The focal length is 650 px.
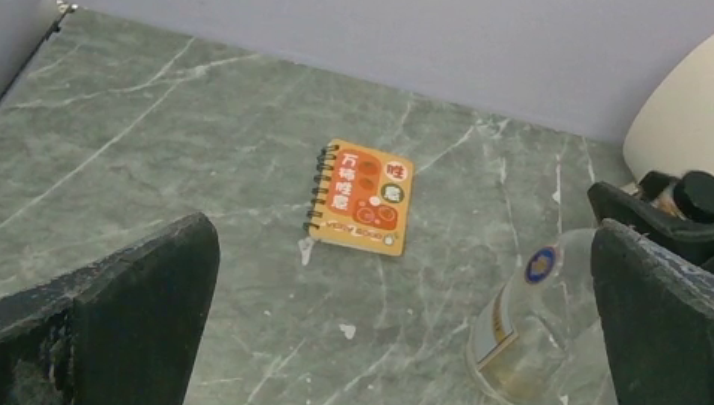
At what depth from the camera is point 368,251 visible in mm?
552

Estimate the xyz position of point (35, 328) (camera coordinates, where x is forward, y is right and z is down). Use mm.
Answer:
(85, -39, 15)

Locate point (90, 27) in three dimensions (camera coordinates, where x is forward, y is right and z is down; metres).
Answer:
(0.641, -0.255, -0.170)

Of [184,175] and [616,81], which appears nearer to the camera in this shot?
[184,175]

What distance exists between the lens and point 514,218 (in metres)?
0.597

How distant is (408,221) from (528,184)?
0.135 meters

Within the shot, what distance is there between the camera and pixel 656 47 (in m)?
0.573

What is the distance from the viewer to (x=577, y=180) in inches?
25.10

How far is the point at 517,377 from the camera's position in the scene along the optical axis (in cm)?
45.5

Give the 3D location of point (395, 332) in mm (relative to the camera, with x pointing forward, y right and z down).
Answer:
(517, 32, 102)

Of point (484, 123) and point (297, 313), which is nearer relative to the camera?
point (297, 313)

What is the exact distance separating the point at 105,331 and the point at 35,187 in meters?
0.491

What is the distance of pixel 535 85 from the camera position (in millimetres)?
637

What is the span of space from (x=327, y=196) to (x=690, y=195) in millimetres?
321

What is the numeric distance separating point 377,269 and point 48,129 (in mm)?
301

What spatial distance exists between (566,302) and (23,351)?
35.1cm

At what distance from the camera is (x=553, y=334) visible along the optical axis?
40.1 cm

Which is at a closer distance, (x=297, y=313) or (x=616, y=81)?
(x=297, y=313)

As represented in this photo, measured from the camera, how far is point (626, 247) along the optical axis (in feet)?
0.406

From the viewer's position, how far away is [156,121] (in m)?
0.592

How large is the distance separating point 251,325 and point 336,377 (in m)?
0.075

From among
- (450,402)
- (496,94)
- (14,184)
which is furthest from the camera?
(496,94)

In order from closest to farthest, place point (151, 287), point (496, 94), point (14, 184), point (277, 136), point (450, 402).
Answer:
point (151, 287)
point (450, 402)
point (14, 184)
point (277, 136)
point (496, 94)
